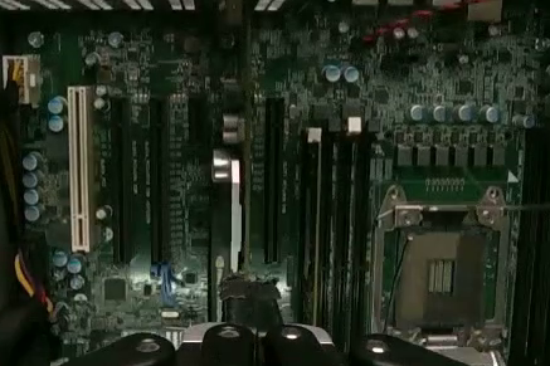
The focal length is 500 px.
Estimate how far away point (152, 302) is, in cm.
27.6
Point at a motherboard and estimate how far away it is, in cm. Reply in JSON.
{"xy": [306, 156], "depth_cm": 26.8}
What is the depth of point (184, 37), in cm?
26.3
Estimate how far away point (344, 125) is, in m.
0.256
